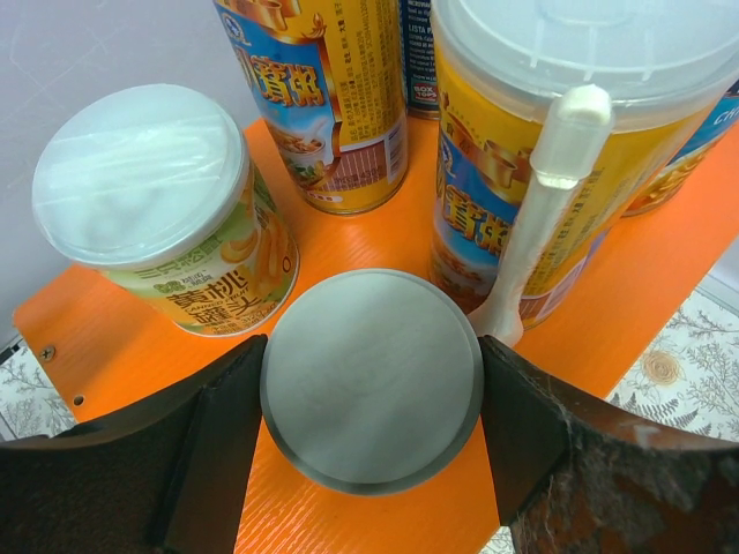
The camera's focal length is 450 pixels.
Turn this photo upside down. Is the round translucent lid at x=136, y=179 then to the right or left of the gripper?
right
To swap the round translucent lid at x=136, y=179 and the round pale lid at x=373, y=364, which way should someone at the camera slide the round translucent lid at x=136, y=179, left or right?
right
